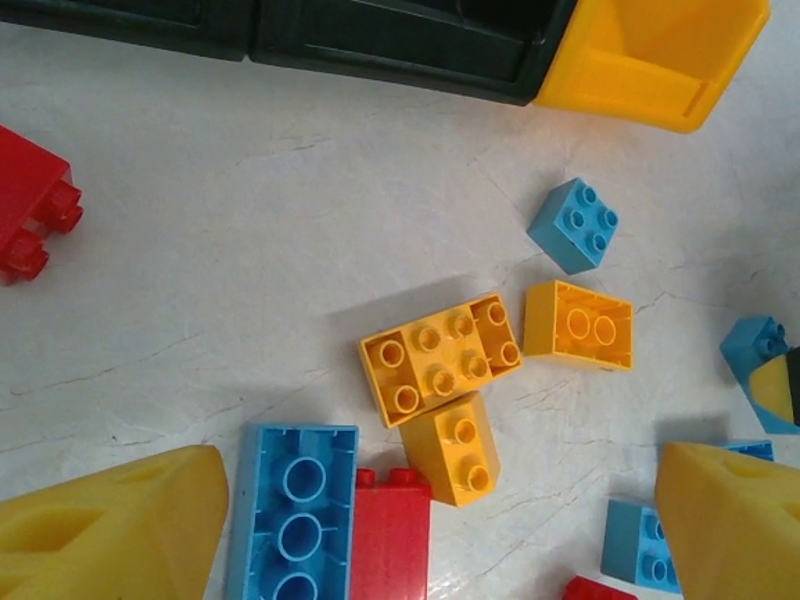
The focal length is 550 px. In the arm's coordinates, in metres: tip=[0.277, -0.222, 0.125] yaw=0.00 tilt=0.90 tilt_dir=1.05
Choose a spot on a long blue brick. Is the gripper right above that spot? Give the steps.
Long blue brick: at (291, 510)
Spot straight below the gripper: (286, 458)
Gap right in the picture ~ 0.003 m
Gap up in the picture ~ -0.015 m
Picture right, in the arm's axes = (cos(yaw), sin(yaw)) = (cos(0.00), sin(0.00)) = (1.000, 0.000)
Picture up, in the arm's axes = (-sin(yaw), cos(yaw)) = (0.000, 1.000)
Move = gap right * picture right + gap up * picture up = 0.003 * (1.000, 0.000) + (-0.015) * (0.000, 1.000) = (0.003, -0.015) m
Target = tip + move = (0.277, -0.222) + (0.003, -0.015) = (0.280, -0.237) m
Distance to move = sqrt(0.003**2 + (-0.015)**2) = 0.015 m
Lined up (within 0.02 m)? 0.015 < 0.02, so yes
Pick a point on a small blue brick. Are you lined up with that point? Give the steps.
Small blue brick: at (574, 225)
Spot straight below the gripper: (286, 458)
Gap right in the picture ~ 0.121 m
Gap up in the picture ~ 0.097 m
Picture right, in the arm's axes = (cos(yaw), sin(yaw)) = (cos(0.00), sin(0.00)) = (1.000, 0.000)
Picture up, in the arm's axes = (-sin(yaw), cos(yaw)) = (0.000, 1.000)
Move = gap right * picture right + gap up * picture up = 0.121 * (1.000, 0.000) + 0.097 * (0.000, 1.000) = (0.121, 0.097) m
Target = tip + move = (0.277, -0.222) + (0.121, 0.097) = (0.398, -0.125) m
Distance to move = sqrt(0.121**2 + 0.097**2) = 0.155 m
Lined up (within 0.02 m)? 0.155 >= 0.02, so no
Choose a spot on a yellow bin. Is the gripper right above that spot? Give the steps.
Yellow bin: at (652, 18)
Spot straight below the gripper: (286, 458)
Gap right in the picture ~ 0.196 m
Gap up in the picture ~ 0.241 m
Picture right, in the arm's axes = (cos(yaw), sin(yaw)) = (cos(0.00), sin(0.00)) = (1.000, 0.000)
Picture up, in the arm's axes = (-sin(yaw), cos(yaw)) = (0.000, 1.000)
Move = gap right * picture right + gap up * picture up = 0.196 * (1.000, 0.000) + 0.241 * (0.000, 1.000) = (0.196, 0.241) m
Target = tip + move = (0.277, -0.222) + (0.196, 0.241) = (0.473, 0.019) m
Distance to move = sqrt(0.196**2 + 0.241**2) = 0.311 m
Lined up (within 0.02 m)? 0.311 >= 0.02, so no
